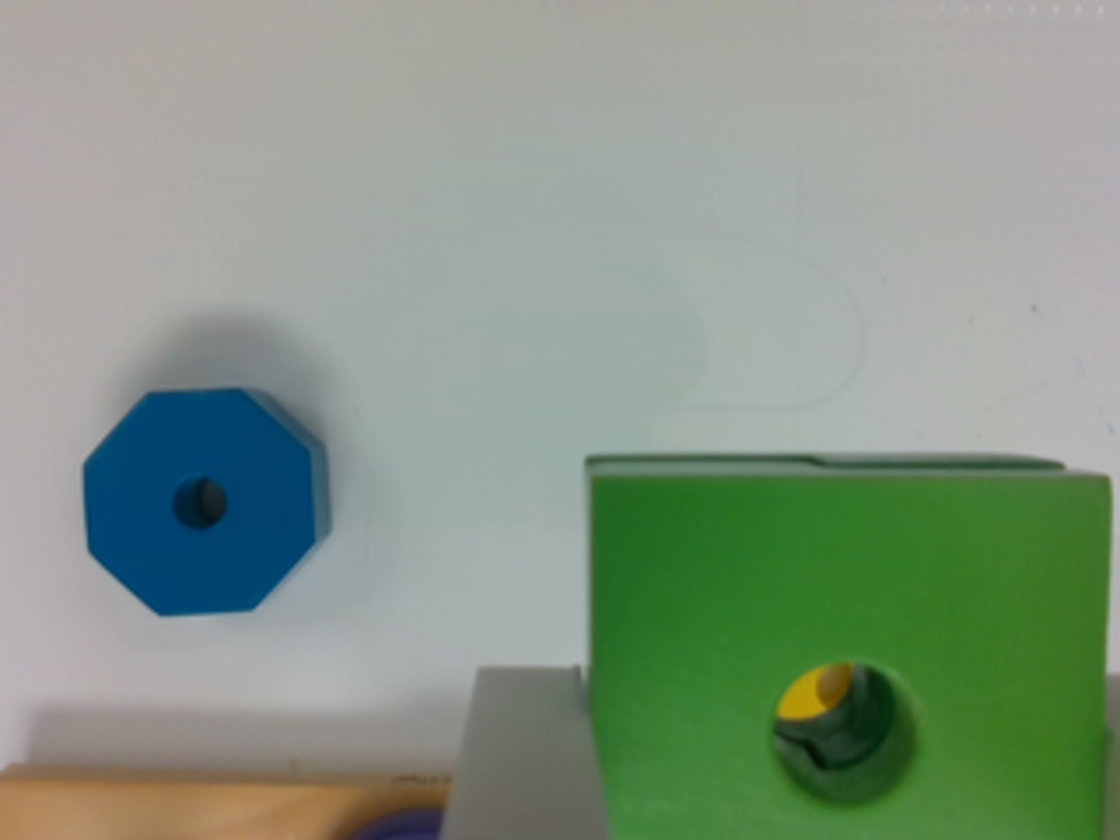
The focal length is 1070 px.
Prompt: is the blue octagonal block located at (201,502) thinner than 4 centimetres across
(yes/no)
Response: no

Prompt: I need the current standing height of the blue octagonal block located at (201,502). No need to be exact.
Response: about 3 centimetres

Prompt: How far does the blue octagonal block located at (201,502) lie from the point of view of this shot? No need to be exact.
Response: about 35 centimetres

